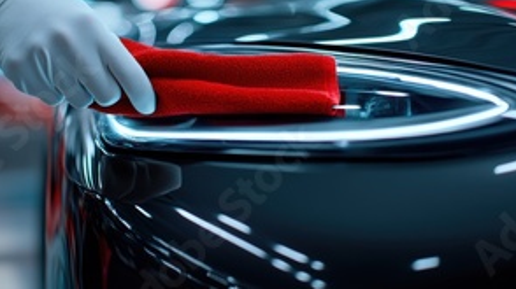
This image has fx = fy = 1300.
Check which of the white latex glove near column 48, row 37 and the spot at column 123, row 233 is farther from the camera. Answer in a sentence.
The white latex glove near column 48, row 37, it's more distant.
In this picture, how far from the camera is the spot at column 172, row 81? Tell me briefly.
Roughly 97.3 cm.
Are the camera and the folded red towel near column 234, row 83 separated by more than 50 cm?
yep
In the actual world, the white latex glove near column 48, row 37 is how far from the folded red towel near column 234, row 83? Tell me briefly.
~19.3 cm
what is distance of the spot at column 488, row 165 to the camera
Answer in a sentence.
It's 90.6 cm away.
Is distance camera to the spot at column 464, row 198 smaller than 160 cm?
yep
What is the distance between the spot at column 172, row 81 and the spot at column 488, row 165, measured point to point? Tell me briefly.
Close to 24.1 cm.
